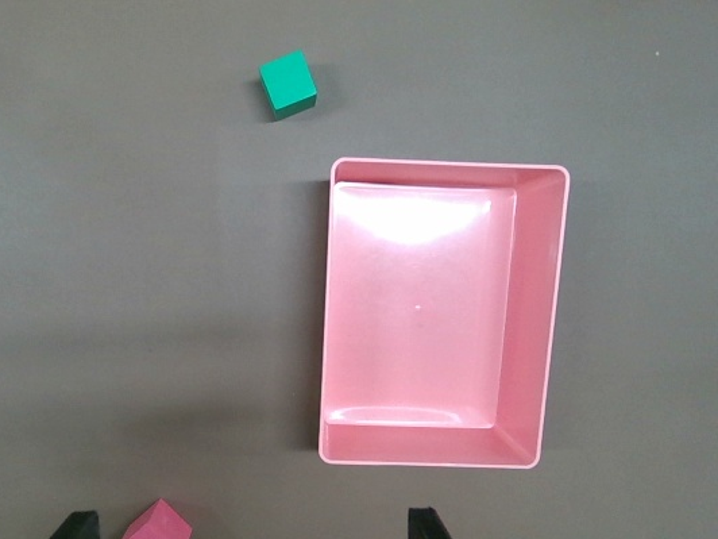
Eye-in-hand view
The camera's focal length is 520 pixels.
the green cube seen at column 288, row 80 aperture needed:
49 millimeters.
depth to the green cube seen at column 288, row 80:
563 millimeters.
